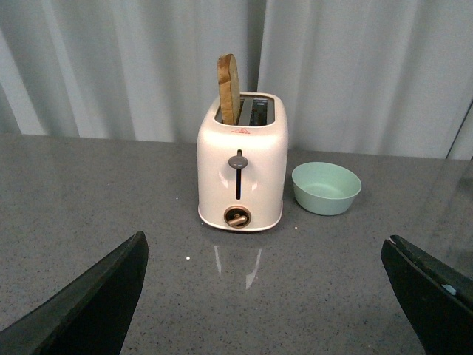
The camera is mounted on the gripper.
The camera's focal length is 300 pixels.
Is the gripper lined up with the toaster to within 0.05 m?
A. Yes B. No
B
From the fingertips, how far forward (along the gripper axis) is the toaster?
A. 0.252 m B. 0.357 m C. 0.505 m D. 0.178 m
A
